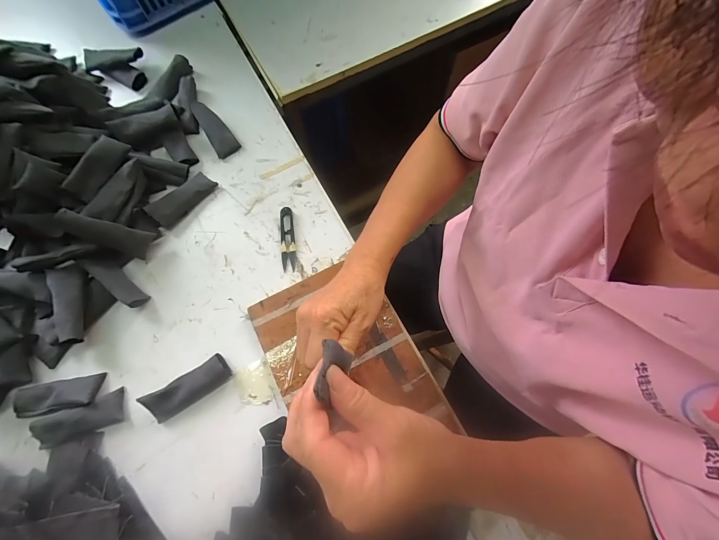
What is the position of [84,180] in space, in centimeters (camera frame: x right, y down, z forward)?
(-38.0, -12.4, 42.7)

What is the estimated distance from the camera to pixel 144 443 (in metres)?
0.392

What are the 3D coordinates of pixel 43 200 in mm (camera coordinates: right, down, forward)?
(-422, -93, 413)

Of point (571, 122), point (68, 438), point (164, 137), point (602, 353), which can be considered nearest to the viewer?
point (571, 122)

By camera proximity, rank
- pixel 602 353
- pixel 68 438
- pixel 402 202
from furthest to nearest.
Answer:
pixel 68 438 → pixel 402 202 → pixel 602 353

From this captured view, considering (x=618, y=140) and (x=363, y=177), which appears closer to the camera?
(x=618, y=140)

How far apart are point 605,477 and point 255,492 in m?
0.353

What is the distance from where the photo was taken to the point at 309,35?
57.9 centimetres

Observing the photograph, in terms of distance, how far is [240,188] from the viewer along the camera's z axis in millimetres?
505

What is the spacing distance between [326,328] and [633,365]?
219mm

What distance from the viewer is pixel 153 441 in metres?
0.392

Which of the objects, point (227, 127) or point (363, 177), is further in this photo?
point (363, 177)

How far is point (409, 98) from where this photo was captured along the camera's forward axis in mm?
1070

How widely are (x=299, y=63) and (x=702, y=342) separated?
0.629 metres

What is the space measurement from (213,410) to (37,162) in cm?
39.4

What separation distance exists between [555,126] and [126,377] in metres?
0.553

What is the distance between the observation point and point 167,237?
1.553 feet

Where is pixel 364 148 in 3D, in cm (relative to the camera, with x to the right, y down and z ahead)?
(1.7, -44.8, 114.0)

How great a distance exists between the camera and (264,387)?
40.9 centimetres

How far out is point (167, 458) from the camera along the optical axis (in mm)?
386

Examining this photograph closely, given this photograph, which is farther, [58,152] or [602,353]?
[58,152]

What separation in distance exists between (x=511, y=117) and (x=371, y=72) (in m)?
0.470

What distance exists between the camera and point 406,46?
59.3cm
